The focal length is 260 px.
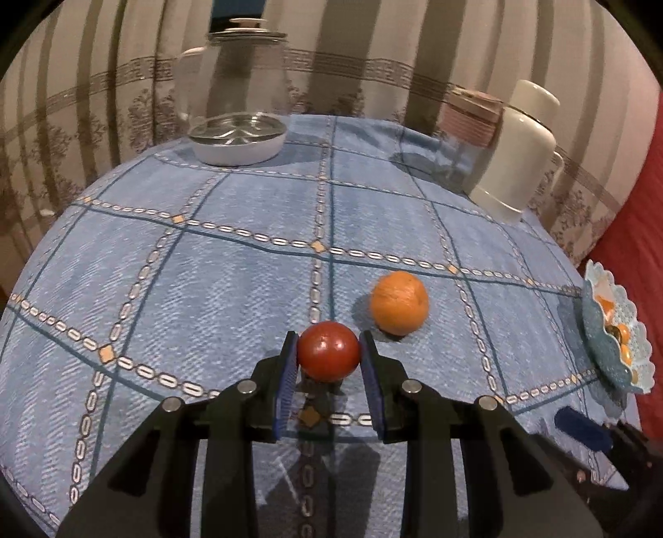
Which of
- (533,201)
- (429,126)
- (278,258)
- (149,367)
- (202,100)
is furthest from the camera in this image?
(533,201)

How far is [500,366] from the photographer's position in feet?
0.500

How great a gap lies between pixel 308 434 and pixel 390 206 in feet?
0.777

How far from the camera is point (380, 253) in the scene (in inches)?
8.47

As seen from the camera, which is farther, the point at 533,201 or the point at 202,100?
the point at 533,201

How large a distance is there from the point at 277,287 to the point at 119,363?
119 mm

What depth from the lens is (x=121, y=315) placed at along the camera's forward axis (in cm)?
12.4

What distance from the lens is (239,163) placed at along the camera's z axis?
30.2 cm

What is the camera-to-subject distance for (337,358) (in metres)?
0.107

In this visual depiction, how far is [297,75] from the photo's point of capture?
0.393m

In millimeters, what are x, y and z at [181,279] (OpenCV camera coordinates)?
(-102, 5, 156)

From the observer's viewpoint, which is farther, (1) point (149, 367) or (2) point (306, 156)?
(2) point (306, 156)

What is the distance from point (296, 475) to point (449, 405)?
0.080 meters

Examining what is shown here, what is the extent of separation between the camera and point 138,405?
0.094 m

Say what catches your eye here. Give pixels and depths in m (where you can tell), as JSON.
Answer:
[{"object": "small red tomato", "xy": [327, 351], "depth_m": 0.107}, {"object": "bowl", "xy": [597, 344]}, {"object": "orange", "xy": [399, 302], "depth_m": 0.145}, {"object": "white jug", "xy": [518, 153], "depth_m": 0.277}, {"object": "pink lid", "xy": [468, 124], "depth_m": 0.285}]

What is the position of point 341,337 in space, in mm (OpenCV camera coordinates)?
(6, 29, 111)

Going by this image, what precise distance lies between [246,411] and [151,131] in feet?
1.835

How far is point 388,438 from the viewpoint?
0.063m
